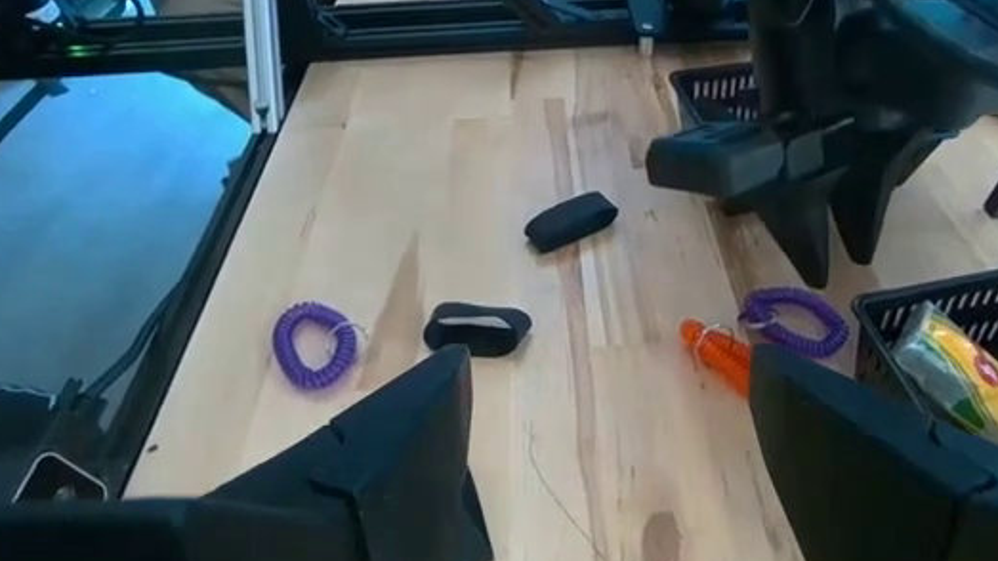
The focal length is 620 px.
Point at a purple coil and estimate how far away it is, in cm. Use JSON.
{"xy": [311, 380], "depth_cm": 32.4}
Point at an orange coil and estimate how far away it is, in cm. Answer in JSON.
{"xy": [724, 353], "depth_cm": 32.5}
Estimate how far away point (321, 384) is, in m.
0.32
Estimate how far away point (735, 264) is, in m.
0.38
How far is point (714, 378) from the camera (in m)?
0.33
